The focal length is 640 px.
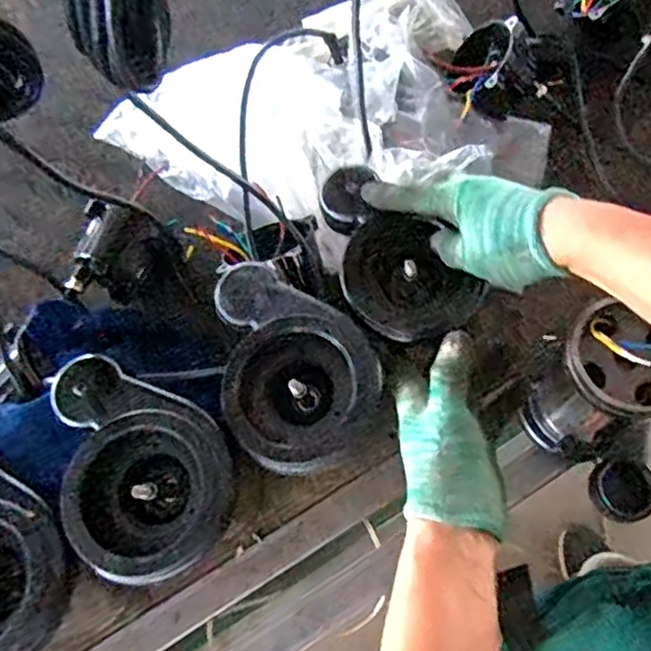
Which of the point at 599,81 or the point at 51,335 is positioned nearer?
the point at 51,335

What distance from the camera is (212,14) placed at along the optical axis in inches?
33.36

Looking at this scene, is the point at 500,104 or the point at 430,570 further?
the point at 500,104

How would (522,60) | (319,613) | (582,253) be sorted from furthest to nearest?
(522,60), (319,613), (582,253)

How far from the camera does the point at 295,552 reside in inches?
24.82

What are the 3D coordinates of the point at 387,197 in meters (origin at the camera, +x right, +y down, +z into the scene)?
(0.049, -0.101, 0.500)

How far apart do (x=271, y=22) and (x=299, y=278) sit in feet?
1.450

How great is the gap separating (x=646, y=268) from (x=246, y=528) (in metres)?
0.434

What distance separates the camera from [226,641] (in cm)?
62.9

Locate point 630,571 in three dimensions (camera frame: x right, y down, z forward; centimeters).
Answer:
(24.2, 19.5, 50.9)

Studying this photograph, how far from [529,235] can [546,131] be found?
1.193ft

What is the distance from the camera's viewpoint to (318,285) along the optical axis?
0.635 meters

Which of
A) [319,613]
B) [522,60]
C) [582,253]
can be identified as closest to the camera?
[582,253]

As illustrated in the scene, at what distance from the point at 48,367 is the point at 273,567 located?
0.910ft

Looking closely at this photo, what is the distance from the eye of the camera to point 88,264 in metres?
0.655

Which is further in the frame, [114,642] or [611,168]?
[611,168]

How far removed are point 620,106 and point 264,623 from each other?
2.194 ft

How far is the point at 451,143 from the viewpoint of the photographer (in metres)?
0.700

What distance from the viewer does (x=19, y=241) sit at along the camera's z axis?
75.9cm

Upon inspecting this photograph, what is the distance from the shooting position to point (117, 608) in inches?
25.13

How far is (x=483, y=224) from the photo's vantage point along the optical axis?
1.440ft

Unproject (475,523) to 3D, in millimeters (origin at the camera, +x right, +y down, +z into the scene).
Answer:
(96, 125, 415)

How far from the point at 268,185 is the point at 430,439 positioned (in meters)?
0.380
